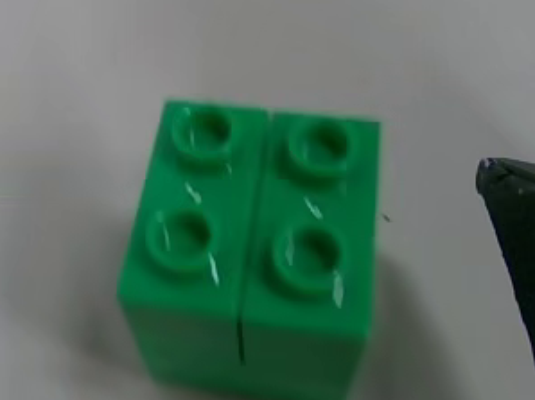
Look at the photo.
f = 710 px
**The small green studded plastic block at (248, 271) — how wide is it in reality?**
Close to 3.0 centimeters.

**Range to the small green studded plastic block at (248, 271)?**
Somewhere near 8.8 centimeters.

